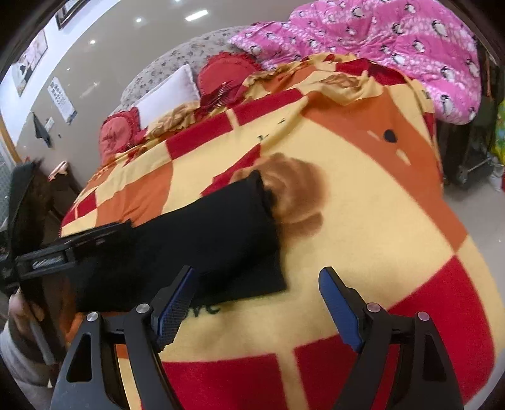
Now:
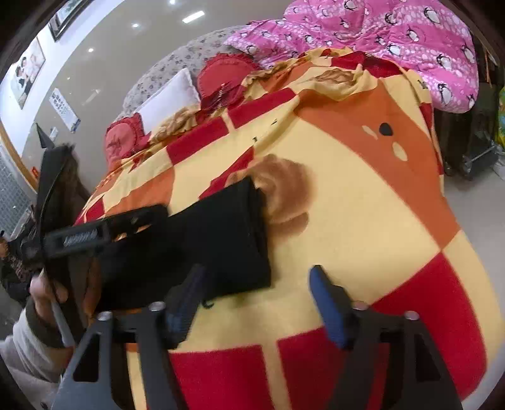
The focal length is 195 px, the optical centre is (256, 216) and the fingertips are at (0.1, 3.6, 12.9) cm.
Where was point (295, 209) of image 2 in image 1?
[307, 210]
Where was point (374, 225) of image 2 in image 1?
[389, 228]
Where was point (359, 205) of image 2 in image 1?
[374, 207]
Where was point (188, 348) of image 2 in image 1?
[190, 357]
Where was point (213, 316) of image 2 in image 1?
[218, 322]
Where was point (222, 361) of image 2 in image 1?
[231, 371]
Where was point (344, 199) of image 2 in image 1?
[359, 200]
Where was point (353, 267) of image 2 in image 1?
[369, 271]
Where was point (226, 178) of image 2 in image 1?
[231, 175]
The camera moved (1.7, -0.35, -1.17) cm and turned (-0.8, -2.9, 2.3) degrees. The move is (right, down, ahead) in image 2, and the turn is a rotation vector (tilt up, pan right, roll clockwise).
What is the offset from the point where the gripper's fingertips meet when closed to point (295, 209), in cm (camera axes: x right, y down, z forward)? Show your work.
Same point in image 1: (307, 210)
Lens distortion: small
Corrected for the turn = (307, 210) rotated by (0.8, 2.9, -2.3) degrees = (317, 205)
Disparity in x = 317 - 295 = 22 px
Pixels from centre = 317 - 256 = 61 px
Depth = (focal length · move right - pixels from centre · move ahead) / disparity = (195 · 1.7 - 61 · (-1.17)) / 22 = (331.5 - (-71.37)) / 22 = 402.87 / 22 = 18.3 cm
Right of the camera = (x - centre x) · depth / focal length = (295 - 256) · 18.3 / 195 = 3.7 cm
Down from the camera = (y - centre y) · depth / focal length = (209 - 216) · 18.3 / 195 = -0.7 cm
Offset = (right, down, depth) - fingertips = (3.7, -0.7, 18.3) - (0.1, 3.6, 12.9) = (3.6, -4.3, 5.4) cm
If I closed now, would that point be between the fingertips? no
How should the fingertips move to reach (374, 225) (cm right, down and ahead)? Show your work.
Same point in image 1: (389, 228)
Lens distortion: too large to triangulate
Depth by eye ≈ 12.1 cm
Right of the camera ≈ 8.5 cm
Down from the camera ≈ 0.6 cm
Offset = (right, down, depth) - fingertips = (8.5, 0.6, 12.1) - (0.1, 3.6, 12.9) = (8.4, -3.0, -0.8) cm
If I closed now, would that point be between the fingertips? no
